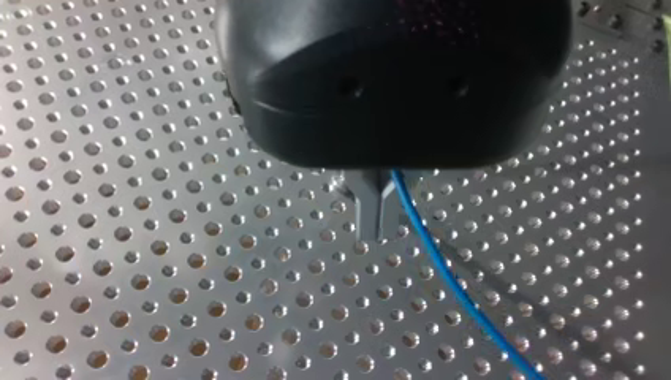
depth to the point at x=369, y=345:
25 centimetres.
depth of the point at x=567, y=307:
28 centimetres.
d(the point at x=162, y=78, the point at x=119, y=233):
11 centimetres.
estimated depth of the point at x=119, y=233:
26 centimetres.
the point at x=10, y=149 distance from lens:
26 centimetres.
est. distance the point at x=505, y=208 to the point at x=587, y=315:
8 centimetres.
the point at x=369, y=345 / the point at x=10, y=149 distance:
22 centimetres.
